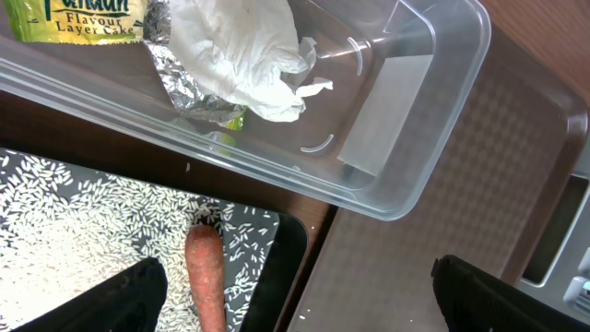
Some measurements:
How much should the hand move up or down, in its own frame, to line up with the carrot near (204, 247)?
Shift 7.2cm down.
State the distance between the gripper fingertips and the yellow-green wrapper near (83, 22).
The yellow-green wrapper near (83, 22) is 18.4cm away.
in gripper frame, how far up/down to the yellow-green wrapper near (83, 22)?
Move 7.2cm up.
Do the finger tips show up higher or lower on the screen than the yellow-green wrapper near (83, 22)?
The finger tips are lower in the image.
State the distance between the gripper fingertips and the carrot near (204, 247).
The carrot near (204, 247) is 13.5cm away.
